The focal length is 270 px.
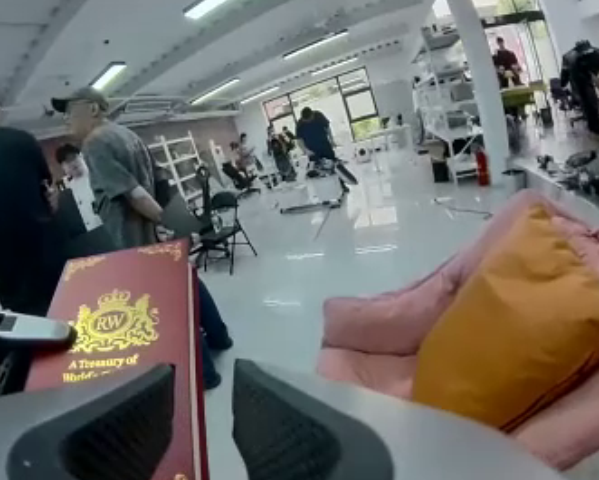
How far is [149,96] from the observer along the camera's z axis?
385.6cm

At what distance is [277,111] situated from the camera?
4789 mm

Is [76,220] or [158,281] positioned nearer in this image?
[158,281]

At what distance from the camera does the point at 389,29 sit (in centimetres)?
454.9

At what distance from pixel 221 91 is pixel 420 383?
536.3cm

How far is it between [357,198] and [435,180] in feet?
3.835

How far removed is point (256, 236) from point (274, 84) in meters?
3.116

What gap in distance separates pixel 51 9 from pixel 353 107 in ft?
16.142

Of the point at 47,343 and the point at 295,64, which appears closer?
the point at 47,343

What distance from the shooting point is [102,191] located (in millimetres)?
880

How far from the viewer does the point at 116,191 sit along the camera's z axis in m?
0.877

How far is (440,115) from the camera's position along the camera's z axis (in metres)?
3.686

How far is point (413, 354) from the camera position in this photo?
815 mm

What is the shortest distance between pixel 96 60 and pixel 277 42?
2.999m

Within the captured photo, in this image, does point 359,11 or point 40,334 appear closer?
point 40,334

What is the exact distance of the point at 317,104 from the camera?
495.2 centimetres

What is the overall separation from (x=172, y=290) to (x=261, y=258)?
274.9cm

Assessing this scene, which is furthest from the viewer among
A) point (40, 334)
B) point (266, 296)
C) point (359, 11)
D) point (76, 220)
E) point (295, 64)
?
point (295, 64)

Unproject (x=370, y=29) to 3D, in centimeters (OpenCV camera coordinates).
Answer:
(158.5, -388.8, 454.4)

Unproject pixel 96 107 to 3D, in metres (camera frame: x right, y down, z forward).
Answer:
(-0.833, -0.581, 0.863)

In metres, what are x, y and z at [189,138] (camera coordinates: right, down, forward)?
(-1.896, -1.837, 4.364)

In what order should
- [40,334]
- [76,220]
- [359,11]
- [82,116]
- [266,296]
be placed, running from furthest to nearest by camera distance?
[359,11]
[266,296]
[76,220]
[82,116]
[40,334]

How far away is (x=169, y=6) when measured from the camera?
2.006 m
